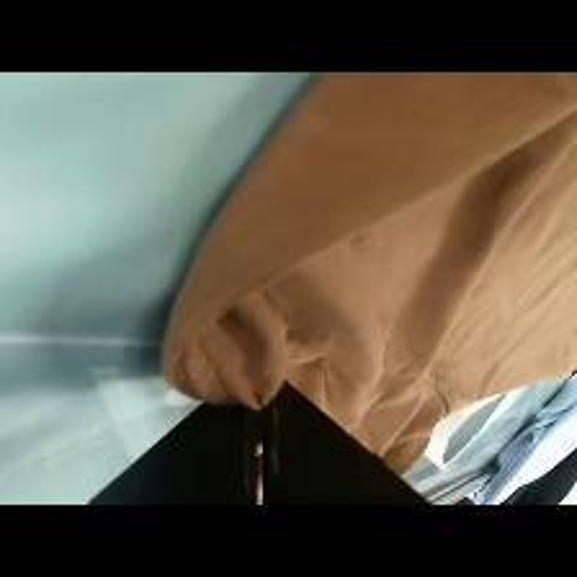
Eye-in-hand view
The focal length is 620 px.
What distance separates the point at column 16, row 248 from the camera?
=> 103mm
